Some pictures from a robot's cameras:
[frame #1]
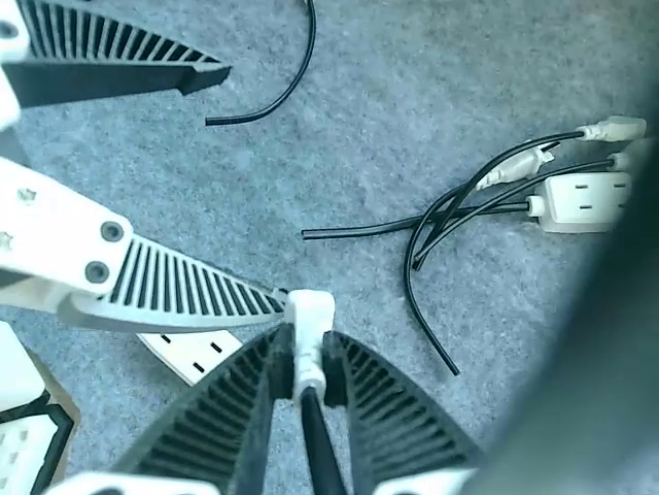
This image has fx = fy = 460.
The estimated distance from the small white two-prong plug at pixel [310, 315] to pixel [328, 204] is 0.137 m.
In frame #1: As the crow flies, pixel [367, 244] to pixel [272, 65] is 0.125 m.
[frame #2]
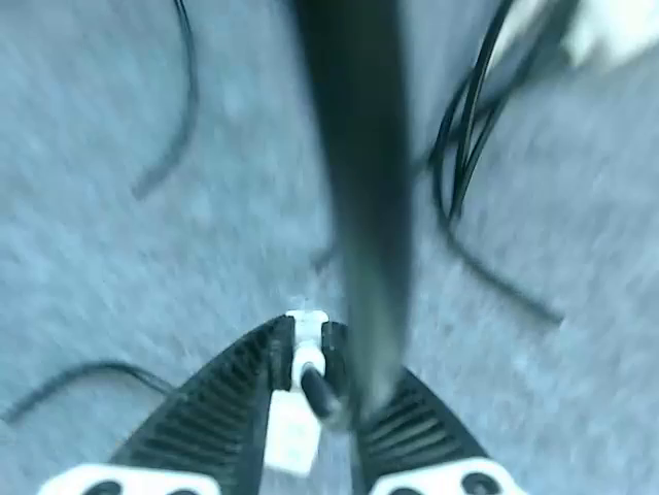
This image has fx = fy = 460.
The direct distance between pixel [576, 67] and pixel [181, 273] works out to 0.201 m.
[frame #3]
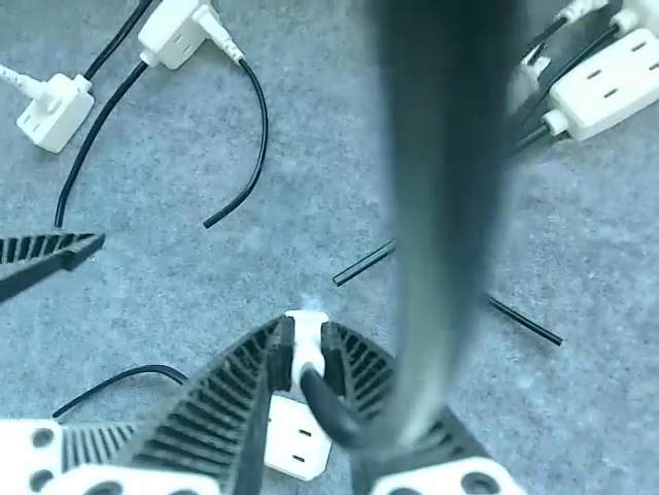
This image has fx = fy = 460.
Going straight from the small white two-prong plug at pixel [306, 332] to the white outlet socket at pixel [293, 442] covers 0.122 m.
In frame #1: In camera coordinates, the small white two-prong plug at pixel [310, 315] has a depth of 0.134 m.
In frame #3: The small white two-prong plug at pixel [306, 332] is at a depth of 0.128 m.
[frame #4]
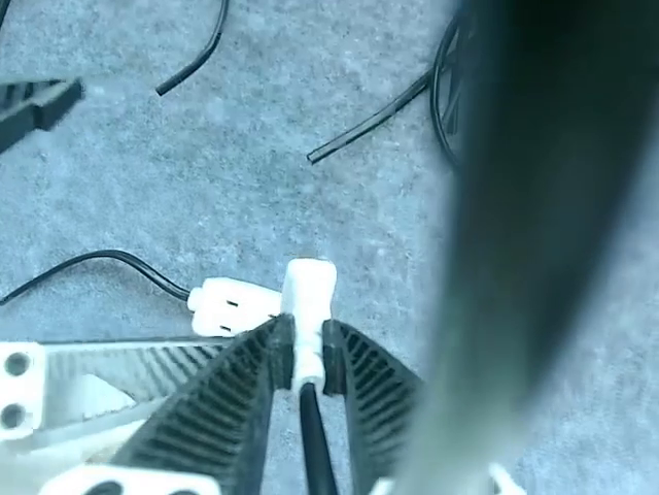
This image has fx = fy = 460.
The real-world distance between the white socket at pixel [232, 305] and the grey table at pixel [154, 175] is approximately 0.085 m.
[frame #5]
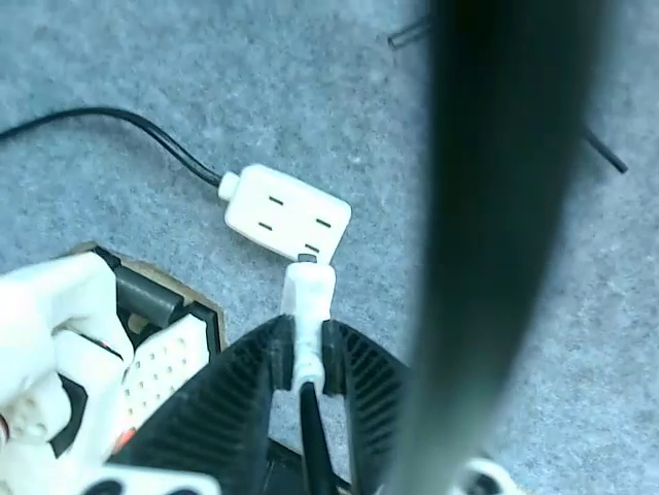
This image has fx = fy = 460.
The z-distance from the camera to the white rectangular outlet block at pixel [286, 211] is 0.196 m.
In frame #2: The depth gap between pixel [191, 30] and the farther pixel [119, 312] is 0.033 m.
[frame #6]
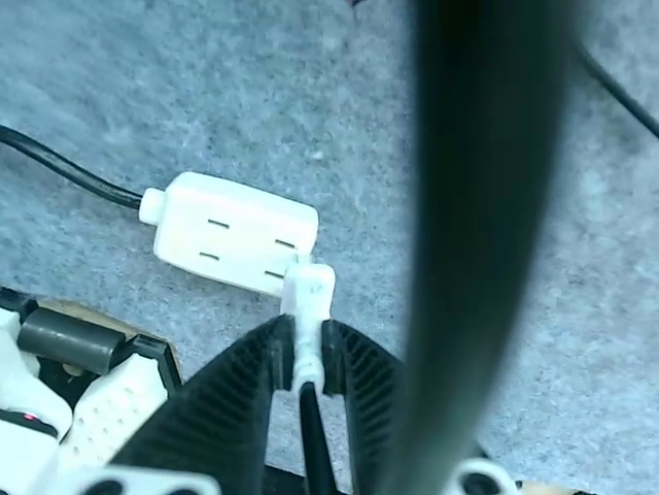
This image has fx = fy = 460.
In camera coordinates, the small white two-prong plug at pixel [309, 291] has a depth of 0.138 m.
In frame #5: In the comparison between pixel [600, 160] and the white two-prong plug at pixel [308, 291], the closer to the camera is the white two-prong plug at pixel [308, 291].
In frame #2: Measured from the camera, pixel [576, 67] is 0.188 m away.
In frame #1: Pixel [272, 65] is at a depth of 0.282 m.
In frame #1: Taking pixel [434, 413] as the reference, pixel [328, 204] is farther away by 0.171 m.
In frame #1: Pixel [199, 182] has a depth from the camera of 0.263 m.
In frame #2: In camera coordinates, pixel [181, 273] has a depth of 0.236 m.
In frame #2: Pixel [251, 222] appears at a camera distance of 0.225 m.
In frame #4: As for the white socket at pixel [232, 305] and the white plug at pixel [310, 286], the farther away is the white socket.
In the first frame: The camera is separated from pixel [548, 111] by 0.284 m.
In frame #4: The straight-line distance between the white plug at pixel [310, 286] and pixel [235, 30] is 0.159 m.
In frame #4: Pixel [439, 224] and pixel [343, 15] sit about 0.109 m from each other.
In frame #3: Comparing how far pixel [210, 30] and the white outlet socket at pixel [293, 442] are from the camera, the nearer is the white outlet socket at pixel [293, 442].
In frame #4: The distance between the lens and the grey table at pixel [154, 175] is 0.245 m.
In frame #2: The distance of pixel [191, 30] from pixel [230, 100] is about 0.035 m.
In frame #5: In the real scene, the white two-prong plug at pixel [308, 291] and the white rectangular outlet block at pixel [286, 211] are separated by 0.065 m, point to point.
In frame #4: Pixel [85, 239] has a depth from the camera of 0.255 m.
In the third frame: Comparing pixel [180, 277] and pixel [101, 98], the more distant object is pixel [101, 98].
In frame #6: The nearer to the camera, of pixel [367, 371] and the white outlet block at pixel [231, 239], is pixel [367, 371].
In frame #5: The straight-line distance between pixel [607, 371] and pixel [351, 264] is 0.132 m.
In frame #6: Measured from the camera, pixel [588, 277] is 0.175 m away.
